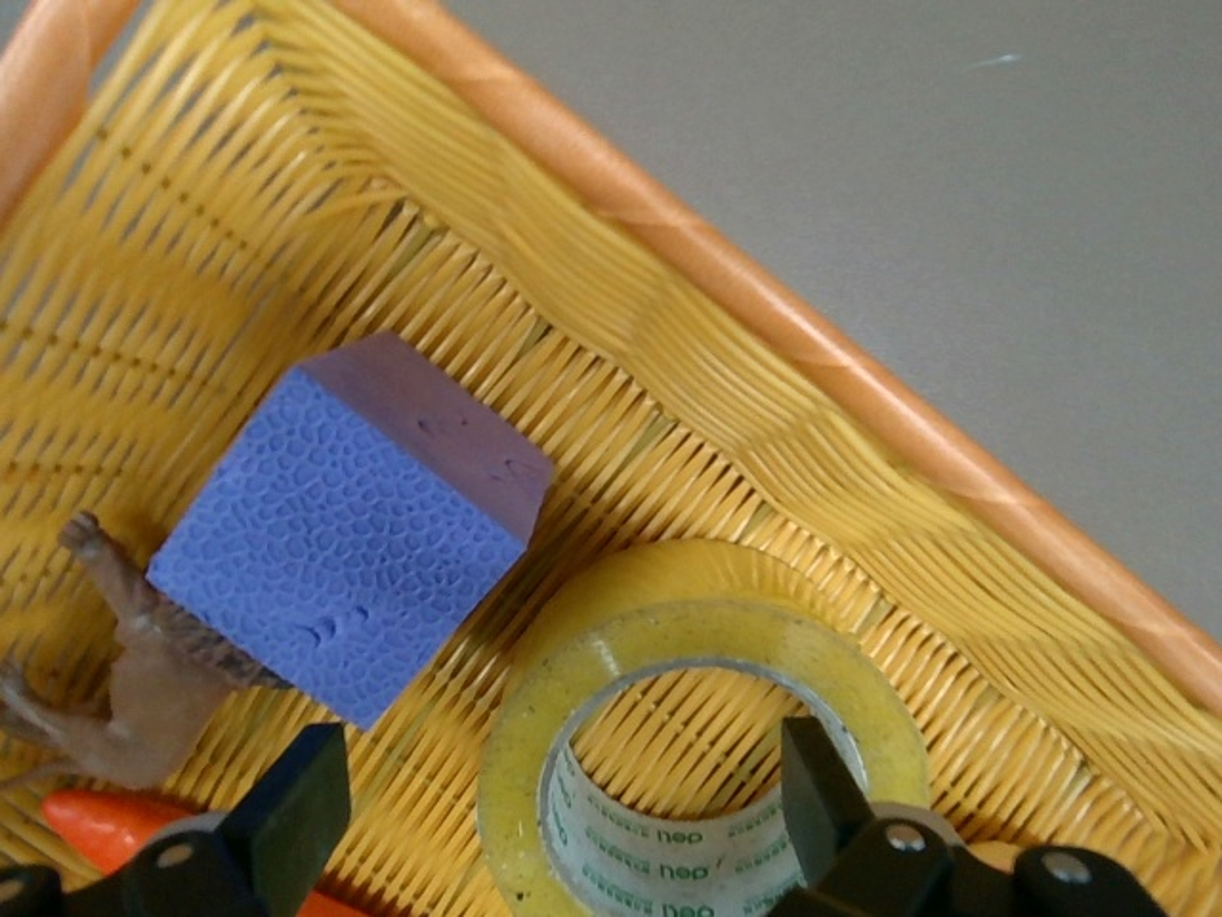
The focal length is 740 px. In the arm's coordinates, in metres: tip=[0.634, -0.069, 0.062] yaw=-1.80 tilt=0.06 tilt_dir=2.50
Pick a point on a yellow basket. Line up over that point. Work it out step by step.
Yellow basket: pixel (291, 180)
Spot straight below the gripper: (570, 702)
Gap right in the image ≈ -0.071 m
Gap up in the image ≈ 0.127 m
Image right, in the arm's axes = (cos(yaw), sin(yaw)) = (cos(-1.80), sin(-1.80)) = (-0.227, -0.974)
Image up, in the arm's axes = (-sin(yaw), cos(yaw)) = (0.974, -0.227)
Move = gap right · image right + gap up · image up = -0.071 · (-0.227, -0.974) + 0.127 · (0.974, -0.227) = (0.140, 0.040) m
New position = tip + move = (0.634, -0.069) + (0.140, 0.040) = (0.774, -0.029) m
Distance to move = √(0.140² + 0.040²) = 0.146 m
Lined up to begin with (within 0.02 m)? 0.146 ≥ 0.02, so no
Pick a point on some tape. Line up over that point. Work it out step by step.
Tape: pixel (669, 606)
Spot straight below the gripper: (570, 702)
Gap right in the image ≈ 0.023 m
Gap up in the image ≈ 0.024 m
Image right, in the arm's axes = (cos(yaw), sin(yaw)) = (cos(-1.80), sin(-1.80)) = (-0.227, -0.974)
Image up, in the arm's axes = (-sin(yaw), cos(yaw)) = (0.974, -0.227)
Move = gap right · image right + gap up · image up = 0.023 · (-0.227, -0.974) + 0.024 · (0.974, -0.227) = (0.018, -0.028) m
New position = tip + move = (0.634, -0.069) + (0.018, -0.028) = (0.652, -0.097) m
Distance to move = √(0.018² + (-0.028)²) = 0.033 m
Lined up to begin with (within 0.02 m)? 0.033 ≥ 0.02, so no
